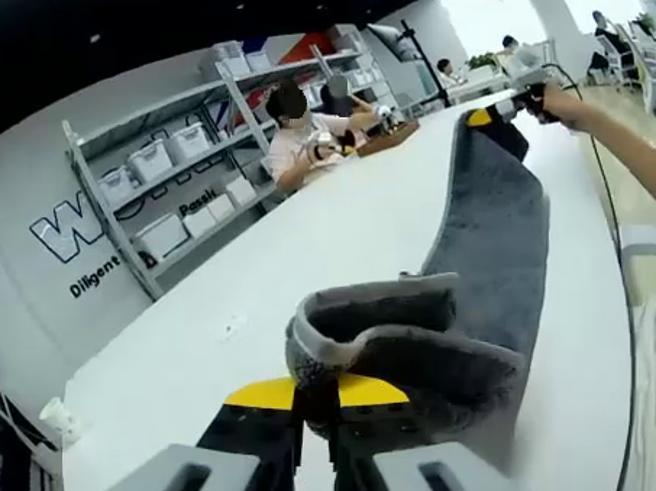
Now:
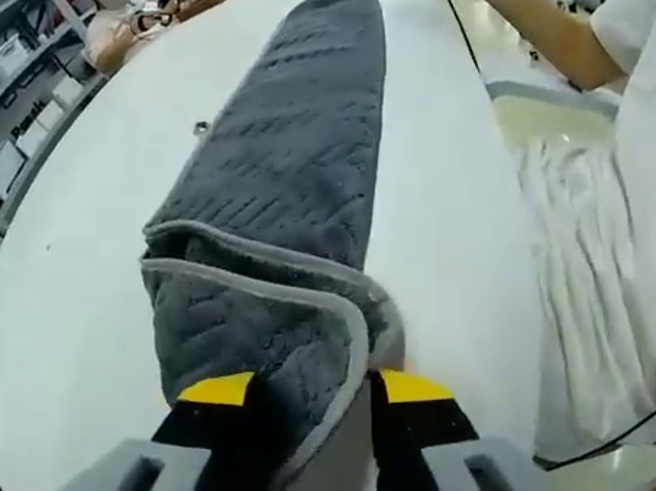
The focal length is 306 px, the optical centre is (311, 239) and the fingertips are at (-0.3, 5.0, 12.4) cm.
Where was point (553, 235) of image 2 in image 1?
[653, 376]
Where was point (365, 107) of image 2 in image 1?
[534, 277]
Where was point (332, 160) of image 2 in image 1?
[509, 320]
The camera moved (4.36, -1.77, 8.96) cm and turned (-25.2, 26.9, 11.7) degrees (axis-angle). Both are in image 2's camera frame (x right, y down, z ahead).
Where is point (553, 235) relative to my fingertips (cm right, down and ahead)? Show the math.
Match in image 1: (653, 376)
Lens distortion: too large to triangulate
Depth by eye ≈ 19.1 cm
Right of the camera ≈ 19.7 cm
Down from the camera ≈ -0.4 cm
Offset = (right, down, depth) - fingertips = (19.7, -0.4, 19.1) - (-0.3, 5.0, 12.4) = (20.0, -5.4, 6.7) cm
If I closed now, would that point be between the fingertips? no
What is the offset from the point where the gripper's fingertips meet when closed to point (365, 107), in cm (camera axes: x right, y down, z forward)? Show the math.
Match in image 1: (534, 277)
Lens distortion: too large to triangulate
Depth by eye ≈ 23.8 cm
Right of the camera ≈ 4.6 cm
Down from the camera ≈ -11.1 cm
Offset = (right, down, depth) - fingertips = (4.6, -11.1, 23.8) - (-0.3, 5.0, 12.4) = (4.9, -16.1, 11.4) cm
If I closed now, would that point be between the fingertips? no
